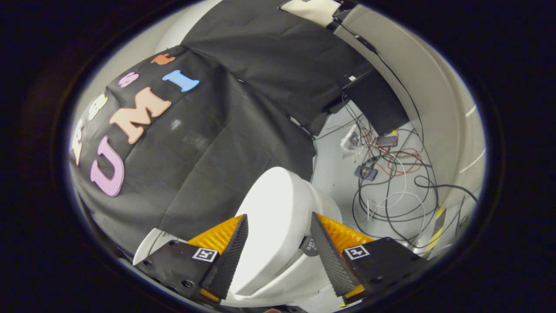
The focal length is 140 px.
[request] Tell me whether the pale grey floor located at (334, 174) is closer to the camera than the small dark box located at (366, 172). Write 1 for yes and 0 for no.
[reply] 0
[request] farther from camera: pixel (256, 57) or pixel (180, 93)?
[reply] Pixel (256, 57).
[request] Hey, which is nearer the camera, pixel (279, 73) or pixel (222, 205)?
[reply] Pixel (222, 205).
